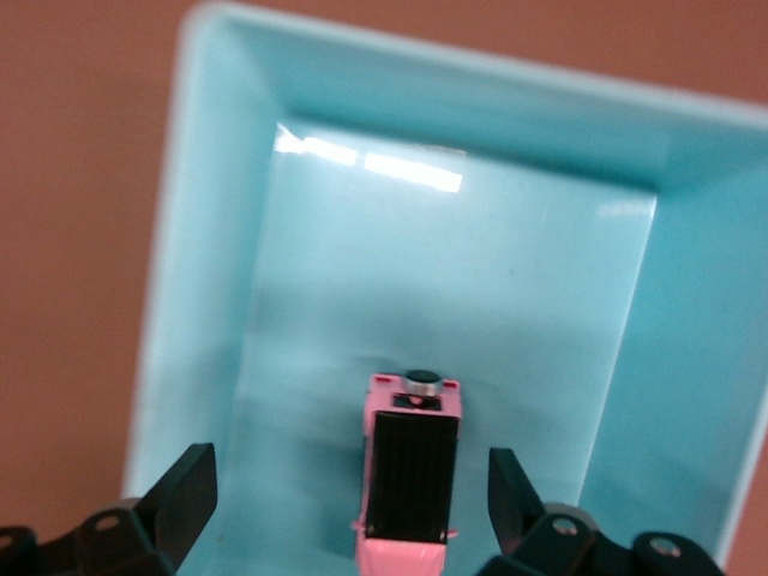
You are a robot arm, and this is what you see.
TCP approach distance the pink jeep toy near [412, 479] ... 0.063 m
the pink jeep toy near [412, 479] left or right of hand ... right
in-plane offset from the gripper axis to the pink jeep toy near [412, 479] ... right: 0.024 m, down: 0.043 m
